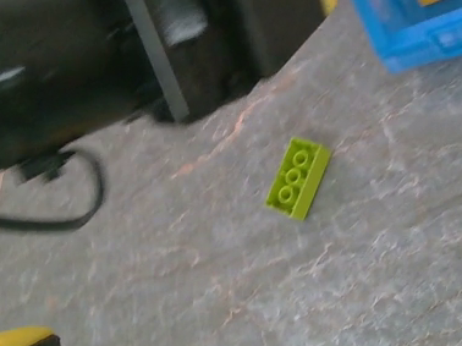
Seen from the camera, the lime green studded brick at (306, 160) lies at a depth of 15.6 inches.
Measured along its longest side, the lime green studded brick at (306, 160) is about 2.5 inches.
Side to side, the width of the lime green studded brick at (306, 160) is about 1.4 inches.
